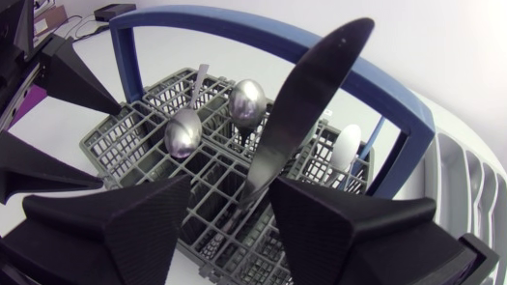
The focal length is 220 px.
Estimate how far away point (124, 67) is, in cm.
16.6
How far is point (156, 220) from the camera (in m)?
0.072
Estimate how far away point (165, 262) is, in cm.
7.9
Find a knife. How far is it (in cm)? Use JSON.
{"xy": [304, 95], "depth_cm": 6.8}
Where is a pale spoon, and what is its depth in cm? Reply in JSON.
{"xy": [348, 143], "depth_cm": 13.6}
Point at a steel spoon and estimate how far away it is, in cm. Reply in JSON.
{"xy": [183, 135], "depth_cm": 15.8}
